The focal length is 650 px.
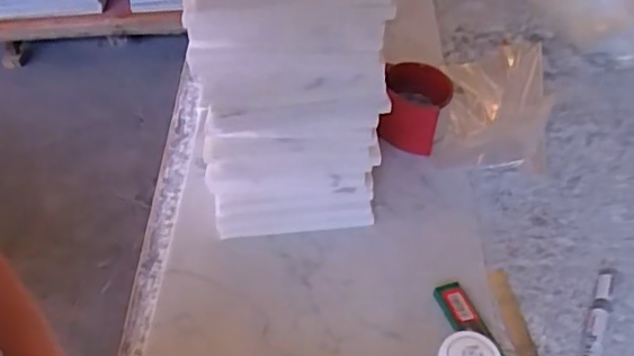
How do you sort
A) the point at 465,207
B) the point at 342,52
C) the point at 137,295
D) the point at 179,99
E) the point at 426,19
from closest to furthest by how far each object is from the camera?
1. the point at 342,52
2. the point at 137,295
3. the point at 465,207
4. the point at 179,99
5. the point at 426,19

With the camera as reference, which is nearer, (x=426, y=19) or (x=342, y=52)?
(x=342, y=52)

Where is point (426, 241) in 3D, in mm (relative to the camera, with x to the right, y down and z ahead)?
(105, 63, 636)

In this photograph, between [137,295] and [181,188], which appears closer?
[137,295]

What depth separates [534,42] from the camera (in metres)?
0.883

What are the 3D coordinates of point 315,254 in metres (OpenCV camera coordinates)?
(-0.002, 0.074, 0.615)

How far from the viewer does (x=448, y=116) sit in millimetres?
738

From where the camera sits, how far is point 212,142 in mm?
583

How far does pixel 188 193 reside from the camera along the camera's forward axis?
69.1 centimetres

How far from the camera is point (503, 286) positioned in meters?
0.602

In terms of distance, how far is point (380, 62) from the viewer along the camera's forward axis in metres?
0.522

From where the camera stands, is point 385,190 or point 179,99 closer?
point 385,190

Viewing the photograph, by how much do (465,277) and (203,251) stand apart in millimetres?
249

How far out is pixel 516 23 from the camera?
2.984 ft

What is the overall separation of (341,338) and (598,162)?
0.364 m

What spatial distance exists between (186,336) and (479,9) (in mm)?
630

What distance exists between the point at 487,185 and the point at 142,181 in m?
1.321

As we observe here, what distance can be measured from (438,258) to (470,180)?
11.3 cm

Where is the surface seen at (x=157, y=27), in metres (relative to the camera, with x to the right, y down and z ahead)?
(-0.537, -0.496, 2.172)

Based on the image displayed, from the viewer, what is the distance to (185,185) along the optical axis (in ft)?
2.297

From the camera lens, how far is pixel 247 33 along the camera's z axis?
500 millimetres

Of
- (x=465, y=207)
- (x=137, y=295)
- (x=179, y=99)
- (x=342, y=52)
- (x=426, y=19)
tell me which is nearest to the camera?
(x=342, y=52)

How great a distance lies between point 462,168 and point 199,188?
278mm
